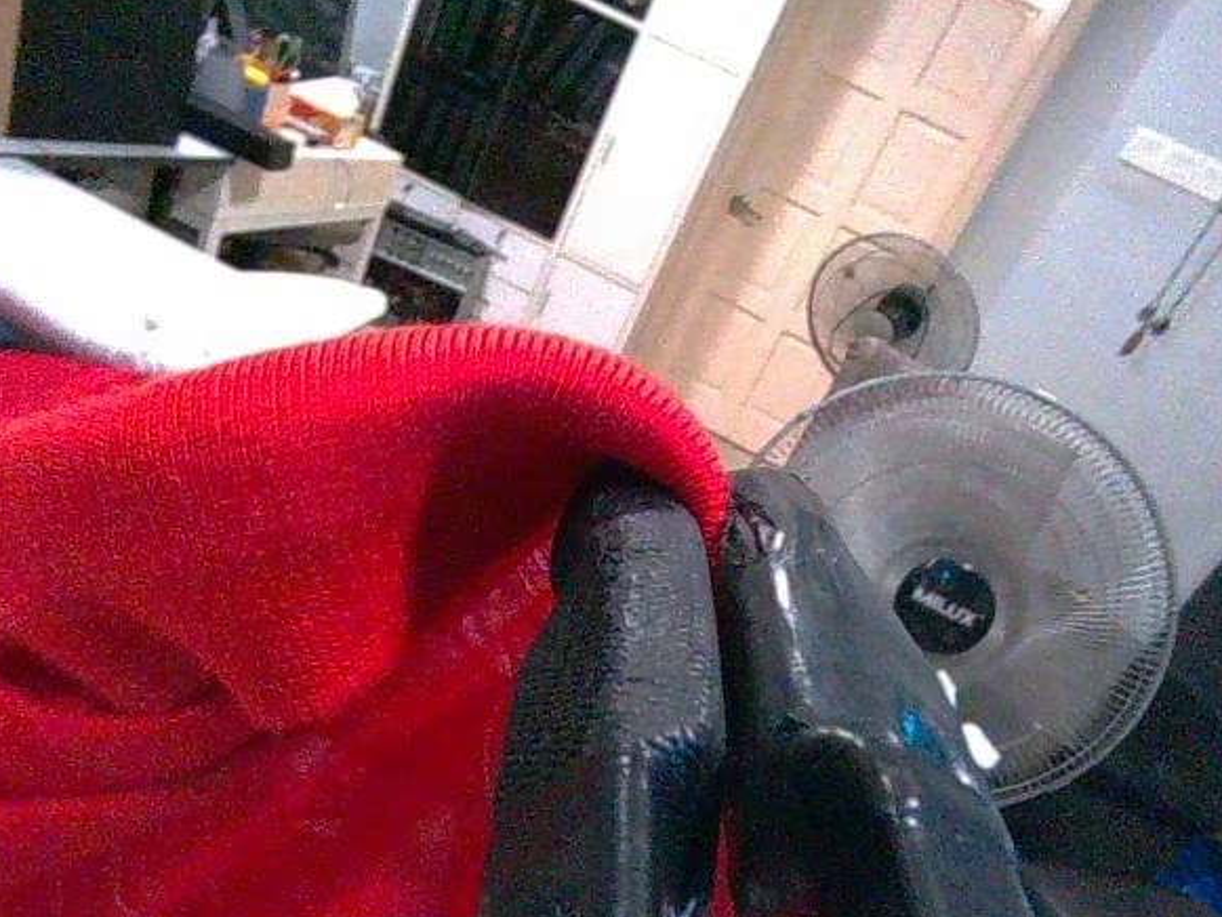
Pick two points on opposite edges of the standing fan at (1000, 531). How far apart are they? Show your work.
Physical span ≈ 37.2 cm
Opposite edges: (905, 377), (1125, 733)
Span in pixels = √((1125 - 905)² + (733 - 377)²) = 418 px
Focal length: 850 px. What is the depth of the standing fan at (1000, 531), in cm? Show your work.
Depth = focal length × physical span / span in pixels = 850 × 37.2 / 418 = 75.6 cm
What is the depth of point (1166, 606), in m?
0.729
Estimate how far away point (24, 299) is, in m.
0.431
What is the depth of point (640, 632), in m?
0.061
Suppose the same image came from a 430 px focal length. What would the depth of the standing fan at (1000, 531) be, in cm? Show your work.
Depth = focal length × physical span / span in pixels = 430 × 37.2 / 418 = 38.3 cm
